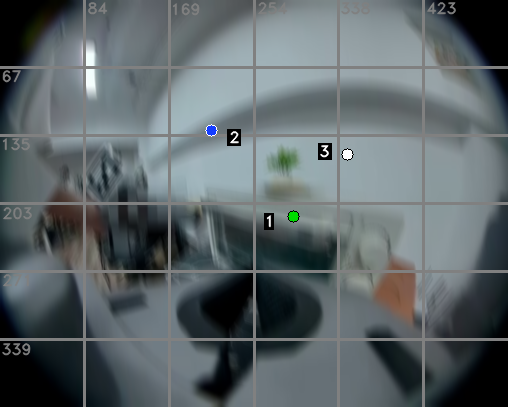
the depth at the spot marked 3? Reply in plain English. In camera coordinates, the spot marked 3 has a depth of 0.513 metres.
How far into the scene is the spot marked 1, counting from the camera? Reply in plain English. The spot marked 1 sits 0.180 metres from the camera.
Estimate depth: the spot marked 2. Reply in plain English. In this image, the depth of the spot marked 2 is roughly 1.011 metres.
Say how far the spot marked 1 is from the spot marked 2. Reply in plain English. From the spot marked 1 to the spot marked 2 it is 1.215 metres.
